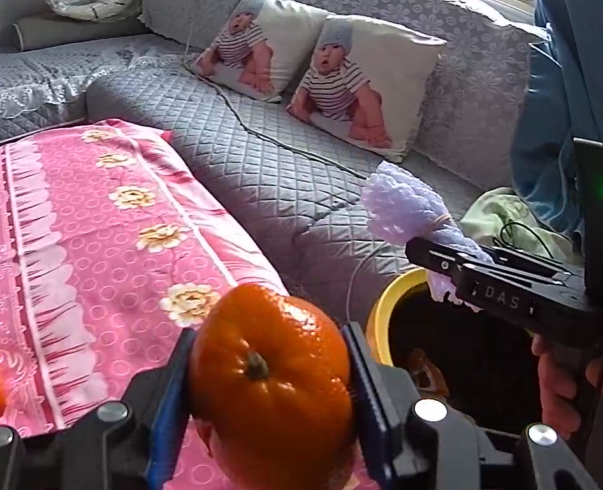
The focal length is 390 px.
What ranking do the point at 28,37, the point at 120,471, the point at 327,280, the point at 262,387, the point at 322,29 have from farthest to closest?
the point at 28,37
the point at 322,29
the point at 327,280
the point at 262,387
the point at 120,471

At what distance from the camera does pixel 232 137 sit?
87.1 centimetres

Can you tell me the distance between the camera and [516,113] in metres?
0.891

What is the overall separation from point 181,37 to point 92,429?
192.4 cm

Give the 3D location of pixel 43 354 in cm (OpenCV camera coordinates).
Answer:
(-20.1, 8.8, 25.2)

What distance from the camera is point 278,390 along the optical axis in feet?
0.282

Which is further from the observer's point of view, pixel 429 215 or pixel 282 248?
pixel 282 248

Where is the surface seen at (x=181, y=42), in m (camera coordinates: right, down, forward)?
(-0.549, -0.960, 1.613)

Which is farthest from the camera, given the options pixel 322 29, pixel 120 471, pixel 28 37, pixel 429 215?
pixel 28 37

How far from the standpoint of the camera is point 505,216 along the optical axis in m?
0.694

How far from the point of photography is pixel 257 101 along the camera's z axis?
3.700 feet

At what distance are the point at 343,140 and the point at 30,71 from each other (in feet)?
3.771

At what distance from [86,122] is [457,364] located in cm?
130.0

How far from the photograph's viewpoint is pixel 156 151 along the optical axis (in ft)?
1.675

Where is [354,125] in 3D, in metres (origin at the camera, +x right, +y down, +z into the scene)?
(0.144, -0.317, 1.004)

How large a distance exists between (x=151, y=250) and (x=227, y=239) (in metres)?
0.103

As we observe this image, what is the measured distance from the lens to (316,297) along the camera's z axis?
68.8cm

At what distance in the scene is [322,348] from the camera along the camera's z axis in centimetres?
9.6

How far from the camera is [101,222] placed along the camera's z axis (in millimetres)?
368

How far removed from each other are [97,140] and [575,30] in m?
1.047

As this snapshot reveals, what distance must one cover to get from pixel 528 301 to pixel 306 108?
99.3 centimetres

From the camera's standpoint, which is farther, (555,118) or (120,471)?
(555,118)

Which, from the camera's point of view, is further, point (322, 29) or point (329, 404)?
point (322, 29)
